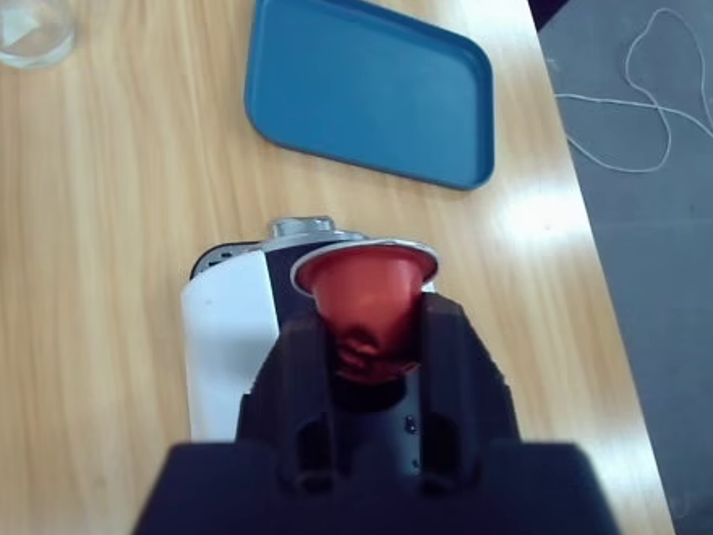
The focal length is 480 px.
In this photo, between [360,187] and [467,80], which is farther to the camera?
[467,80]

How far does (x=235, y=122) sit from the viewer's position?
1.350ft

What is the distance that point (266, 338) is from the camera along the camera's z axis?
0.153 m

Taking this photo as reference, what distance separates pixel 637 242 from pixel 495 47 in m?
1.317

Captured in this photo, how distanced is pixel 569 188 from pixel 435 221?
0.562ft

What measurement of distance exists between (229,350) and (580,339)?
400 millimetres

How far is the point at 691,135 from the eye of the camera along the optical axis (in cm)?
185.3

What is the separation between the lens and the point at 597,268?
1.613ft

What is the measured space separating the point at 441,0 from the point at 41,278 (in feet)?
1.494

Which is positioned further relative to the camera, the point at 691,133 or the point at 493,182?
the point at 691,133

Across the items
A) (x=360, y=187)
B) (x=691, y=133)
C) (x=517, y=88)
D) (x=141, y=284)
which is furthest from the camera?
(x=691, y=133)

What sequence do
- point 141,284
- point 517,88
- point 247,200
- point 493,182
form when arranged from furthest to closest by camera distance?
point 517,88, point 493,182, point 247,200, point 141,284

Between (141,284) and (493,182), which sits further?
(493,182)

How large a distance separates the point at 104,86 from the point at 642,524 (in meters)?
0.591

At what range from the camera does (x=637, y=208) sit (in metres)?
1.637

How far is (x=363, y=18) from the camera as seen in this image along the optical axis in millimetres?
488

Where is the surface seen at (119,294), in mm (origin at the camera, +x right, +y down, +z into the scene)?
(-165, 19, 341)

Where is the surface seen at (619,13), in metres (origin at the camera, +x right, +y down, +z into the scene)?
(1.007, -0.964, 1.932)

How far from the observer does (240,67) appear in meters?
0.429

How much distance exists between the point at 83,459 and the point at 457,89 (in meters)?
0.451

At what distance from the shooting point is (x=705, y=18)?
84.24 inches

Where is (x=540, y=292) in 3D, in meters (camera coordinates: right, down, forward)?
(0.177, 0.024, 0.459)

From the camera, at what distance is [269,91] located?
0.429 metres
